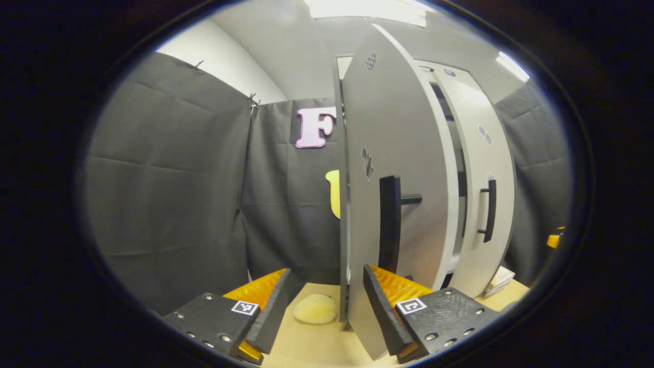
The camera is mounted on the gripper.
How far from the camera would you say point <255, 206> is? Point <255, 206> sits about 85.9 centimetres away.
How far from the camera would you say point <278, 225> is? Point <278, 225> sits about 84.1 centimetres away.
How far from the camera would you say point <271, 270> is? Point <271, 270> sits about 81.7 centimetres away.
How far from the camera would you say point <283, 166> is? Point <283, 166> sits about 91.6 centimetres away.
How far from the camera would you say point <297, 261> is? Point <297, 261> sits about 82.0 centimetres away.
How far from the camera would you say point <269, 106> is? Point <269, 106> sits about 103.4 centimetres away.
